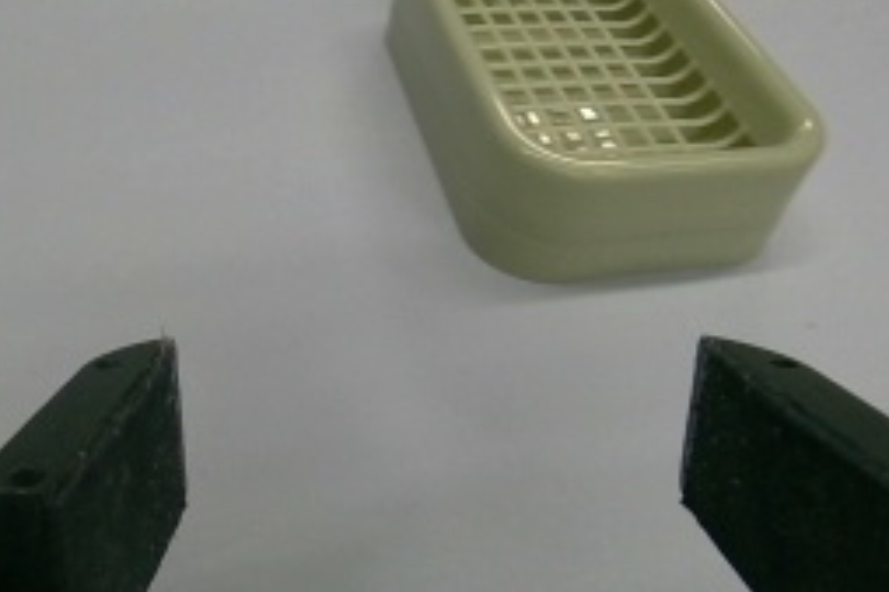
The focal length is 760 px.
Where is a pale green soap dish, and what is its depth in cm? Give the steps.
Position in the image: (621, 131)
Edge pixels: (411, 101), (803, 101)
Apparent size = 803 − 411 = 392 px
Actual size ≈ 9.9 cm
Distance from the camera = focal length × actual size ÷ apparent size = 760 × 9.9 ÷ 392 = 19.2 cm
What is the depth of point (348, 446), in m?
0.154
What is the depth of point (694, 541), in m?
0.148
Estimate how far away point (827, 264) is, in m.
0.199
